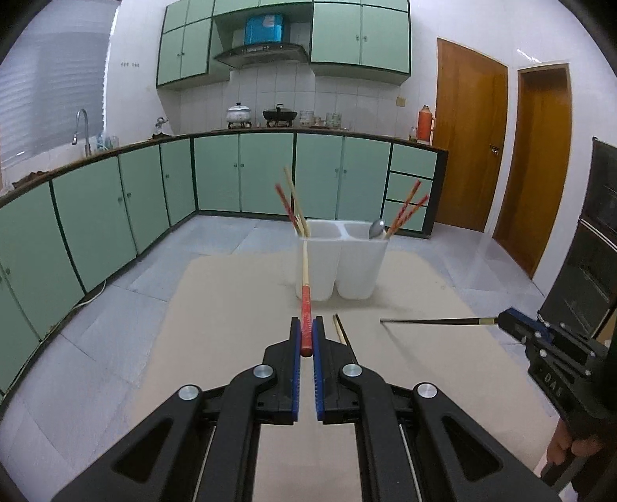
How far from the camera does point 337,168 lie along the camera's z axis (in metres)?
1.75

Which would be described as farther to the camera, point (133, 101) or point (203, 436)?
point (133, 101)

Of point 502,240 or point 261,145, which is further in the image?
point 502,240

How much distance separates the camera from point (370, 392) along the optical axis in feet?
0.21

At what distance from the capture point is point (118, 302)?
3.287 feet

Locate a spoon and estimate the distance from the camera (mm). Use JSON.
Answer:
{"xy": [377, 228], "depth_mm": 403}

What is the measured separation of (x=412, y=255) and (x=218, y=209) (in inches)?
74.37

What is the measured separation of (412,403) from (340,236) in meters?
0.31

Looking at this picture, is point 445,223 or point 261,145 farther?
point 445,223

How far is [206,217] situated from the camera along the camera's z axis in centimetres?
206.4

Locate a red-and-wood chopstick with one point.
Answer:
(306,296)

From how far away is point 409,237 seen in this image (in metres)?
1.90

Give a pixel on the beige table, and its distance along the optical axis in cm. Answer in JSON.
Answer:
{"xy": [227, 308], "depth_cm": 37.5}

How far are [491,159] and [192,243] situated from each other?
2924 millimetres

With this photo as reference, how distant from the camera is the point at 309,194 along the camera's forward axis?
188.9 centimetres

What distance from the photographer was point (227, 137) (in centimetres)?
174.3

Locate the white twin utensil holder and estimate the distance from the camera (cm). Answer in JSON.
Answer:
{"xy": [341, 265], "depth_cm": 38.3}

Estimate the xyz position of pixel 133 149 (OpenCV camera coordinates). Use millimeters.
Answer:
(-1106, -661, 1139)

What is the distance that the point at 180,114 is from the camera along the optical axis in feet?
7.03

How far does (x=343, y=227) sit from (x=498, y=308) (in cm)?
139.8

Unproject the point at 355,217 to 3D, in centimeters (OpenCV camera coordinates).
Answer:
(38.0, -27.3, 191.8)
